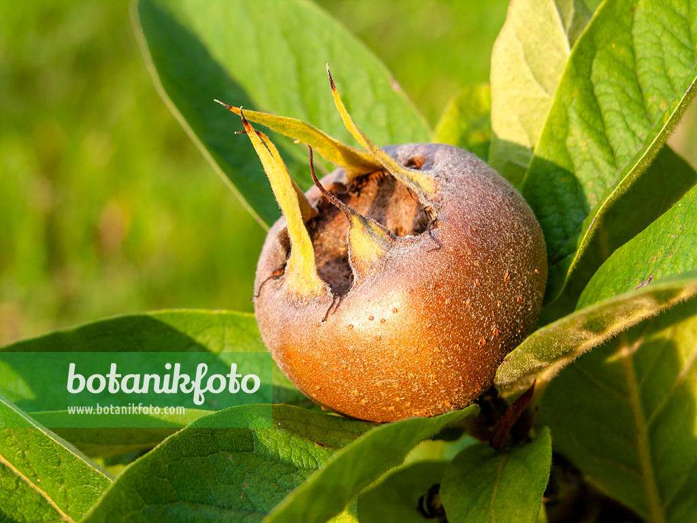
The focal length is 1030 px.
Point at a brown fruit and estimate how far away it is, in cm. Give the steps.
Location: (399, 280)
Edge pixels: (273, 353), (529, 210)
Size in the image = sqrt((529 - 273)**2 + (353 - 210)**2) = 293 px
Real size ~ 3.9 cm
Depth = focal length * real size / size in the image = 1030 * 3.9 / 293 = 13.7 cm
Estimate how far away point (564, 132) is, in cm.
15.6
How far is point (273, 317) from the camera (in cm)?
14.1
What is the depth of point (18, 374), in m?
0.166
